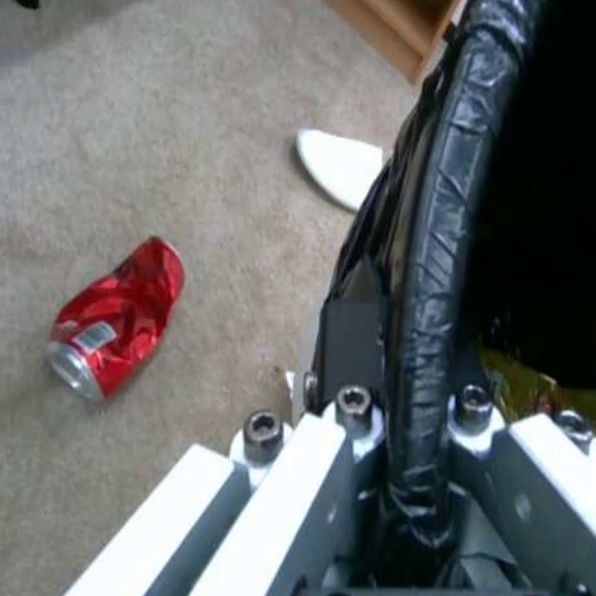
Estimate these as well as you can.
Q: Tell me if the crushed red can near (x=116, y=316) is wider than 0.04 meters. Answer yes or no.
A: yes
